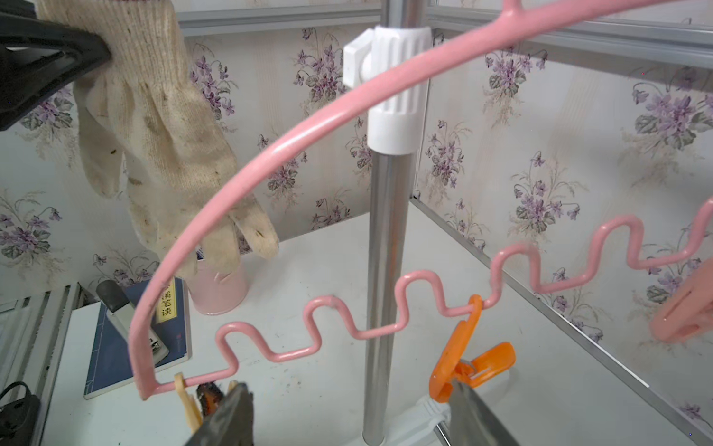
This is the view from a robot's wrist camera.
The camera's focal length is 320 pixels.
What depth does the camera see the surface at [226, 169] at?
Approximately 24 cm.
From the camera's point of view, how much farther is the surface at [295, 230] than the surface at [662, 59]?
Approximately 42 cm.
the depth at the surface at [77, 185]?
Approximately 51 cm.
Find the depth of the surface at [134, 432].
Approximately 39 cm.
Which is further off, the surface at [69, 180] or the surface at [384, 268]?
The surface at [69, 180].
